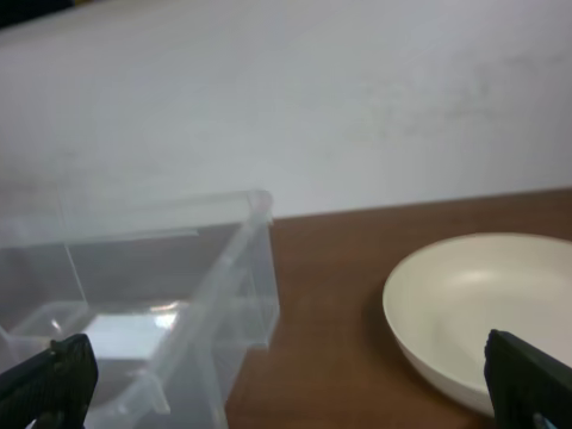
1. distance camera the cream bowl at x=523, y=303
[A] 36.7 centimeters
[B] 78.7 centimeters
A
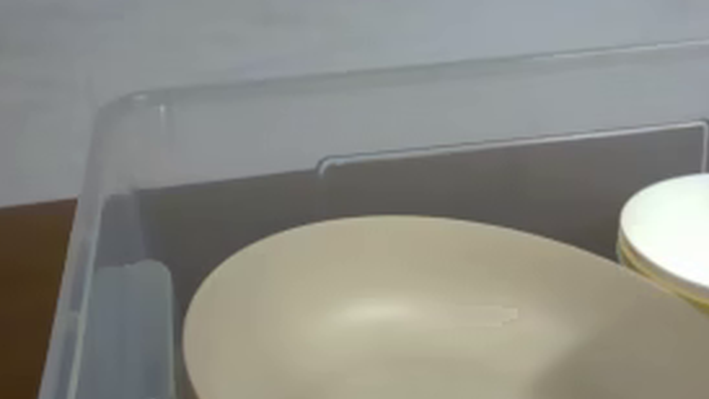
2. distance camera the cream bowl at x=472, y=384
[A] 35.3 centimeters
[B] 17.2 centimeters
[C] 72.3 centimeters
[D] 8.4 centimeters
A
